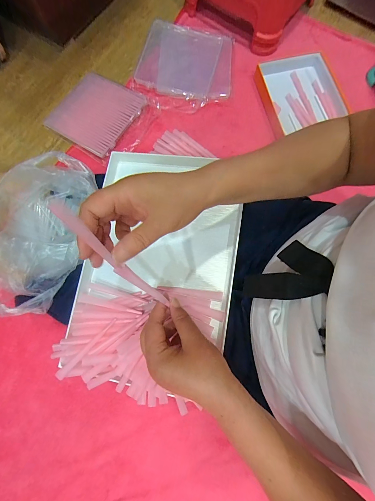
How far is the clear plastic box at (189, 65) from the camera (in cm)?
67.4
